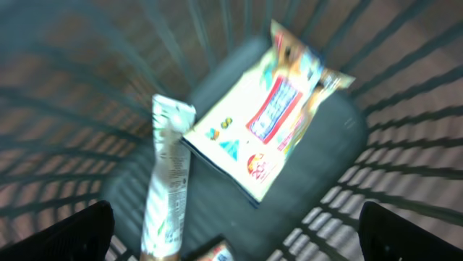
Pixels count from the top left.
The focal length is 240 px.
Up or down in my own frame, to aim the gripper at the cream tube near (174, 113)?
down
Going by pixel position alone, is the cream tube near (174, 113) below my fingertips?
no
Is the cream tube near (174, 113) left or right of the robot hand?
left
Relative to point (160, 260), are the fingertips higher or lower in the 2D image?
higher
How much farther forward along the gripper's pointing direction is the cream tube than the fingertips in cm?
roughly 20.5 cm
